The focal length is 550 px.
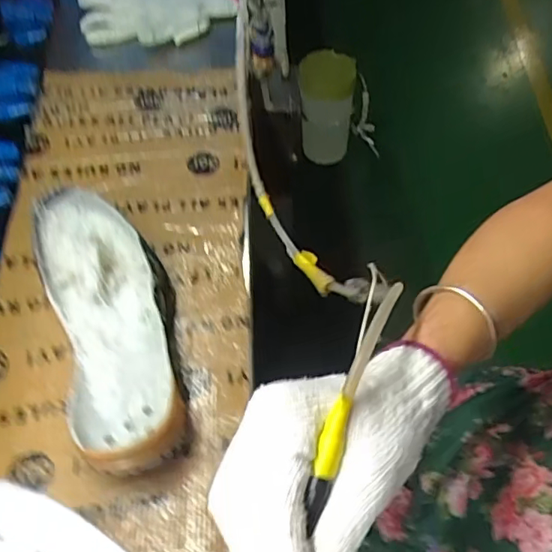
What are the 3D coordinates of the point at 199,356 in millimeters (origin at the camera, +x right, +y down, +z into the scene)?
(-67, 73, 484)

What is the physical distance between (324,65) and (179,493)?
22.68 inches

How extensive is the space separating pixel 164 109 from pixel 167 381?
34.3cm

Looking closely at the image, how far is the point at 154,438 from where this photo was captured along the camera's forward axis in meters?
0.381

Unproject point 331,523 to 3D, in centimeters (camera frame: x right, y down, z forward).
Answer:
(2.5, 11.1, 22.9)

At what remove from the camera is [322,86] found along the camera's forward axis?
30.35 inches

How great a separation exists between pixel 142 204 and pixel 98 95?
180 millimetres

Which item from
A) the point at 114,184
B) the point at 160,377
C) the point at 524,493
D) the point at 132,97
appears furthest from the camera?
the point at 132,97

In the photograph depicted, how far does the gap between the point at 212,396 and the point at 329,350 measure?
85.9 centimetres

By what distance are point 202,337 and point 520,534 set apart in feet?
0.998

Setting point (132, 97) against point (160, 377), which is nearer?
point (160, 377)

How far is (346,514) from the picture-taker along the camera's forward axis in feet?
0.753

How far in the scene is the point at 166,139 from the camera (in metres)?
0.651

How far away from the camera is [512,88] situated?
2.321 metres

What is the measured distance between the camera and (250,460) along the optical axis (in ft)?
0.833

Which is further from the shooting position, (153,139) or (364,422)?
(153,139)

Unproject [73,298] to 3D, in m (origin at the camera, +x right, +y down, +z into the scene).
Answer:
(-0.171, 0.022, 0.483)

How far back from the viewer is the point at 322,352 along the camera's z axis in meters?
1.293

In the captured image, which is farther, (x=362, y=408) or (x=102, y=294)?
(x=102, y=294)

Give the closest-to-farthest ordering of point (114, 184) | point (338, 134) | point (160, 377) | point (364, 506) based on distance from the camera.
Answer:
point (364, 506) → point (160, 377) → point (114, 184) → point (338, 134)

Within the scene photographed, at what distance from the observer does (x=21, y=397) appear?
465 mm

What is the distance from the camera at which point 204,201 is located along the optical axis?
0.587 metres

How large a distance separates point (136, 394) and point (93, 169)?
0.923 feet
